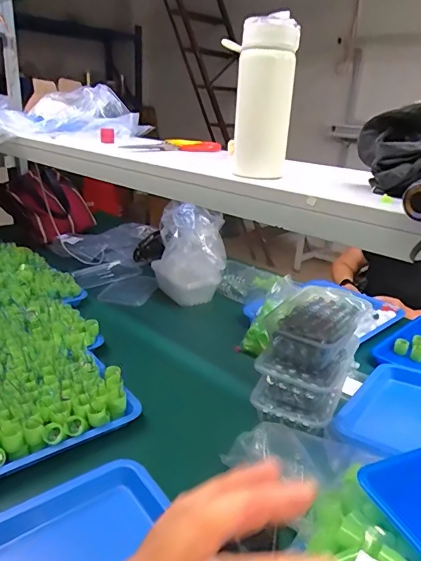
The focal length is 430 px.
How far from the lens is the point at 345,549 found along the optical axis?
47.9cm

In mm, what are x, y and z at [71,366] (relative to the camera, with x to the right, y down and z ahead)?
(-259, 160, 806)

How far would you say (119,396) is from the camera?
73.6 cm

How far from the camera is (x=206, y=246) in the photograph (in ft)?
3.91

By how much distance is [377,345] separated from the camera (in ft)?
3.33

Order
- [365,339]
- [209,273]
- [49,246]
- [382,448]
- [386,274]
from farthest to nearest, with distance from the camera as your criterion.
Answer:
[386,274] → [49,246] → [209,273] → [365,339] → [382,448]

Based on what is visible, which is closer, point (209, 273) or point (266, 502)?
point (266, 502)

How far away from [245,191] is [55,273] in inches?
32.76

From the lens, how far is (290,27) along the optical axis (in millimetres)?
549

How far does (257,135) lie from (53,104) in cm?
70.4

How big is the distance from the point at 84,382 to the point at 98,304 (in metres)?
0.43

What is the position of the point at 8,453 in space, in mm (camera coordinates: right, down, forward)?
(-297, 256, 637)

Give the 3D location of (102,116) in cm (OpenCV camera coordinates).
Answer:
(-25.6, -38.9, 104.2)

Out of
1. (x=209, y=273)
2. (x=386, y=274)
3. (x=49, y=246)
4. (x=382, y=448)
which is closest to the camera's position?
(x=382, y=448)

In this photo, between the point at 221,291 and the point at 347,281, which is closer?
the point at 221,291

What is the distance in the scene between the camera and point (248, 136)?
583 mm

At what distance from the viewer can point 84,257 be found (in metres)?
1.46

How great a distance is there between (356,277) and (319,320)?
98.4 centimetres

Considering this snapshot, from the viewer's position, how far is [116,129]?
3.461 feet

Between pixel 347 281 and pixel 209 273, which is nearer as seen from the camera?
pixel 209 273

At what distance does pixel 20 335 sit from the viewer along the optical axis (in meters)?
0.89

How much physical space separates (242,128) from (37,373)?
54.2 cm

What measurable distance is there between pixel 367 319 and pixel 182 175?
27.04 inches
